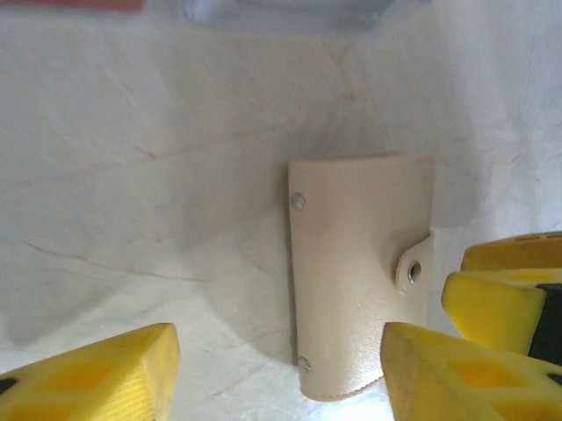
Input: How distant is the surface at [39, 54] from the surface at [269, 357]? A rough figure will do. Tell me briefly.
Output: Close to 0.14 m.
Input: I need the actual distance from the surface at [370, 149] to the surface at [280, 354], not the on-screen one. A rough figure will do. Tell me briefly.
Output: Just about 0.11 m.
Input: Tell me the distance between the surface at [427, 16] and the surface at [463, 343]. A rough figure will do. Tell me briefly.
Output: About 0.18 m, straight-line.
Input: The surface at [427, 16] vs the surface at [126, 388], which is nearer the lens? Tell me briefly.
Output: Going with the surface at [126, 388].
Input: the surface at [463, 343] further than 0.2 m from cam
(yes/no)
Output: No.
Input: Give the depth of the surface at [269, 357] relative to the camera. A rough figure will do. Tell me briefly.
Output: 0.15 m from the camera.
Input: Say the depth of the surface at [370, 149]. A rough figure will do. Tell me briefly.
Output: It's roughly 0.17 m from the lens.
